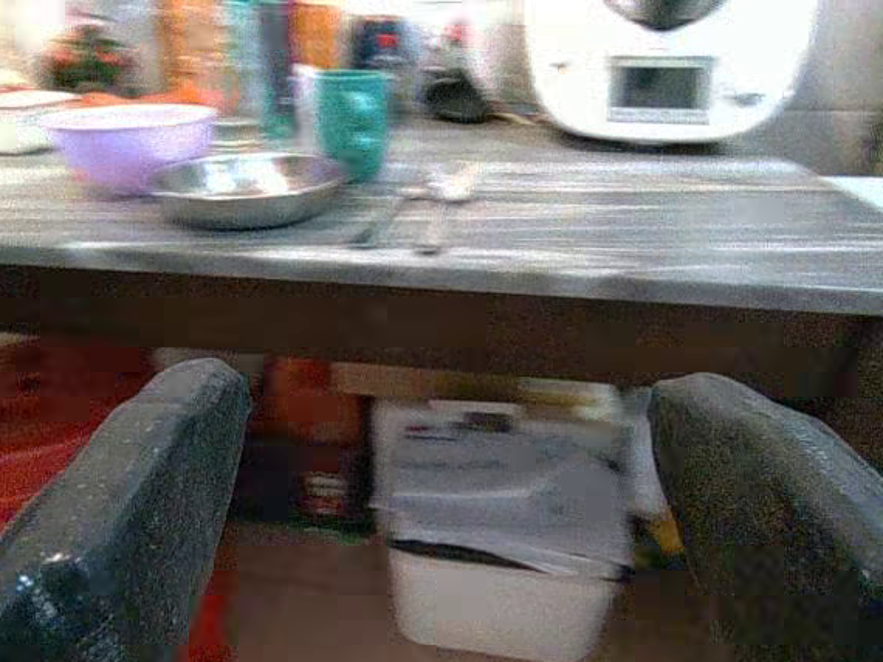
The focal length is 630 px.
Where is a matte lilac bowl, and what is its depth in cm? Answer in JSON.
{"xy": [158, 131], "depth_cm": 50.2}
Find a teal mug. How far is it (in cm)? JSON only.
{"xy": [353, 96], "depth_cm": 51.5}
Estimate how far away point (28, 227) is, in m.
0.47
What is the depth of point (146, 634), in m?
0.07
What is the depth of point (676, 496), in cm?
9.3
